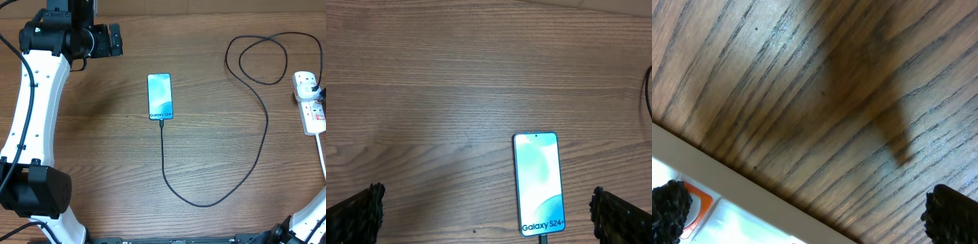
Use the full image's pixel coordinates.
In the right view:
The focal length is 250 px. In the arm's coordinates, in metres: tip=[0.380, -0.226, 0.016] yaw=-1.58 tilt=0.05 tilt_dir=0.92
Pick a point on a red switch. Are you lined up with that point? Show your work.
Red switch: pixel (696, 195)
Going straight down, the gripper lands at: (812, 166)
Offset right in the image ≈ -0.046 m
Offset up in the image ≈ -0.003 m
Image right, in the arm's axes = (cos(yaw), sin(yaw)) = (cos(-1.58), sin(-1.58)) = (-0.009, -1.000)
Image up, in the arm's axes = (-sin(yaw), cos(yaw)) = (1.000, -0.009)
Move = offset right * image right + offset up * image up = -0.046 * (-0.009, -1.000) + (-0.003) * (1.000, -0.009) = (-0.003, 0.046) m
New position = tip + move = (0.380, -0.226) + (-0.003, 0.046) = (0.377, -0.180) m
Length of the move = sqrt((-0.003)^2 + 0.046^2) = 0.046 m
Lined up (within 0.02 m)? 0.046 >= 0.02, so no
